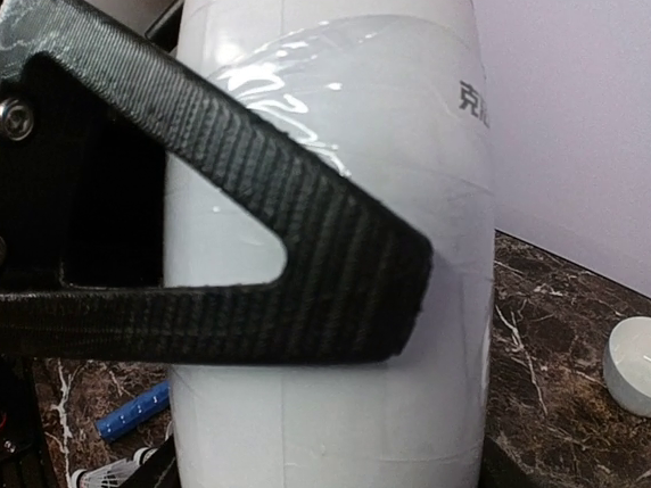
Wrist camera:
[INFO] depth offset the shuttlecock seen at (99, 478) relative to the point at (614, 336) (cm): -25.9
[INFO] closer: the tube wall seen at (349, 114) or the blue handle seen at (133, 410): tube wall
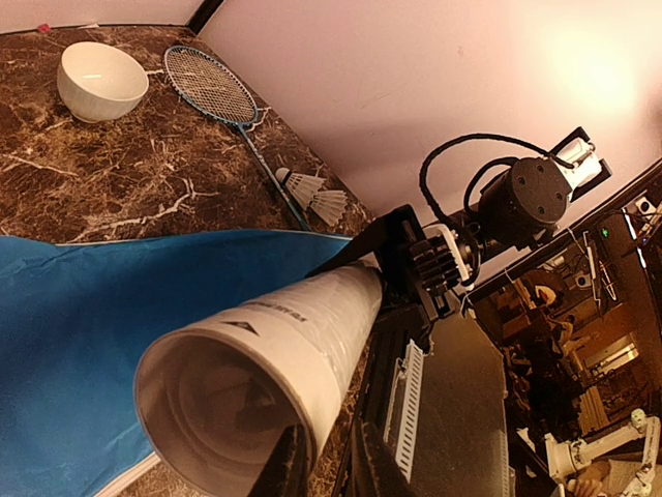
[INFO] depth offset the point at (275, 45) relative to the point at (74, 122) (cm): 40.7
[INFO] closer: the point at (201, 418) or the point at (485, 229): point at (201, 418)
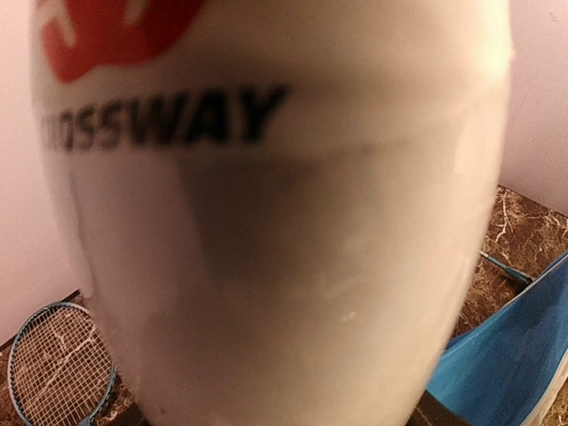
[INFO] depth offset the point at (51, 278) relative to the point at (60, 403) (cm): 13.4
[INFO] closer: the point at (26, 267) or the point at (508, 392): point at (508, 392)
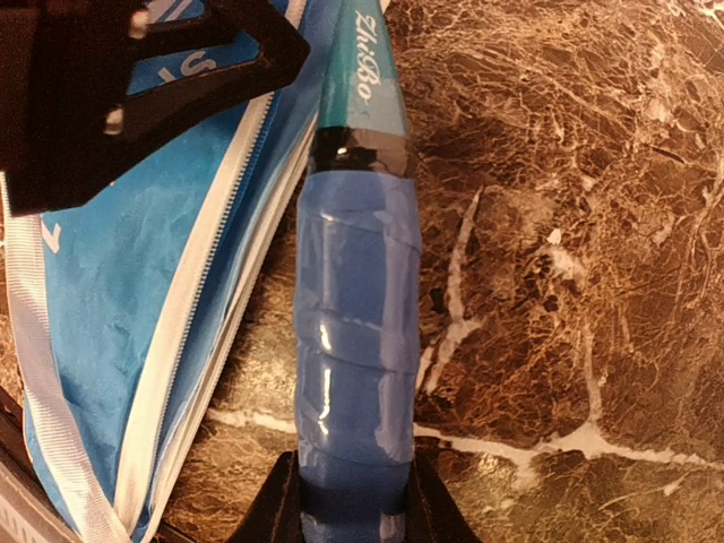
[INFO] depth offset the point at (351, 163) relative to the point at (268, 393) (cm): -6.7
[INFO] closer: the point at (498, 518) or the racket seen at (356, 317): racket seen at (356, 317)
